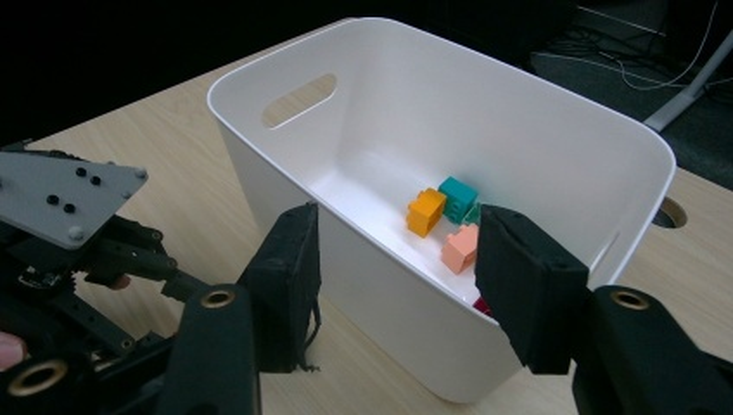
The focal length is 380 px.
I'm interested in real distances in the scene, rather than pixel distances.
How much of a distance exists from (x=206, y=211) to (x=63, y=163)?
0.624 ft

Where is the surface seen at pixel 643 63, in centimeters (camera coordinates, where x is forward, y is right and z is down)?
(184.0, 137.4, -71.0)

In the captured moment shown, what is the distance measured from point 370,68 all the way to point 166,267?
23.9cm

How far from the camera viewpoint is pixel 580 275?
0.069m

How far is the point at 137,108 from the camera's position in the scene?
0.478 m

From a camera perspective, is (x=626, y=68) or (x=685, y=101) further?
(x=626, y=68)

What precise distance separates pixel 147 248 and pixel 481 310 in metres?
0.239

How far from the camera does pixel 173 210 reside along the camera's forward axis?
1.215 ft

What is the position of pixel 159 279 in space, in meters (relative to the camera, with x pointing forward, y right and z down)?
(0.256, -0.141, 0.050)

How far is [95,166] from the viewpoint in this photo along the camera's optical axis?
19.1 cm

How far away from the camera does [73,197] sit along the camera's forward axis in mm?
183

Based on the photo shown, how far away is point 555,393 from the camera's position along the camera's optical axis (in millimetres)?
267

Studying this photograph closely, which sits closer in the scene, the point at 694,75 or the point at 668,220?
the point at 668,220

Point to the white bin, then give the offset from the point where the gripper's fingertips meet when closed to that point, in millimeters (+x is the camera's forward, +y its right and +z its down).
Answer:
(260,163), offset (104, -70, -32)

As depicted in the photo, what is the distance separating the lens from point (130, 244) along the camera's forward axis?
24.6 cm

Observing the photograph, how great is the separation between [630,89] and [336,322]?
1957 mm

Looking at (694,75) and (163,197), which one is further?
(694,75)

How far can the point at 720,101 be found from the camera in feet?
5.421
